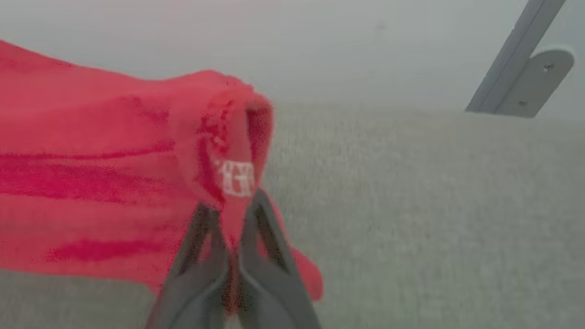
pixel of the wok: not visible
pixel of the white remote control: not in this picture
